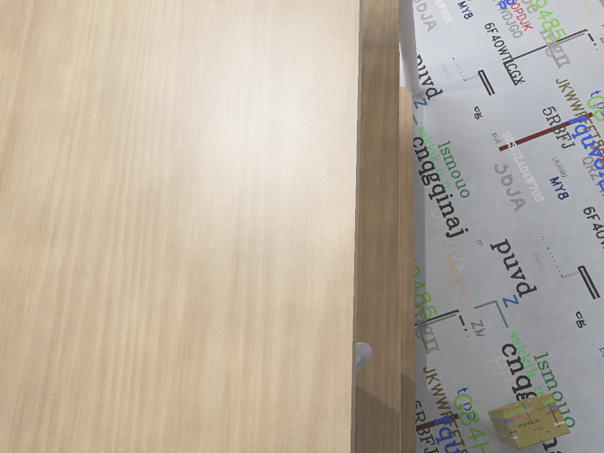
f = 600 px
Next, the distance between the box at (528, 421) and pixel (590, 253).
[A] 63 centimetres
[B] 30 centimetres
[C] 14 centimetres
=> [B]
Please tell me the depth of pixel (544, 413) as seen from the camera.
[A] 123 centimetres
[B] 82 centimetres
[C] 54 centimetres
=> [C]
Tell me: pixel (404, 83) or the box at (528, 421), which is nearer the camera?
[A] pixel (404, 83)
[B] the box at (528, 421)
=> [B]
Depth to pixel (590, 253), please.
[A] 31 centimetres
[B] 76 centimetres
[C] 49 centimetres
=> [B]
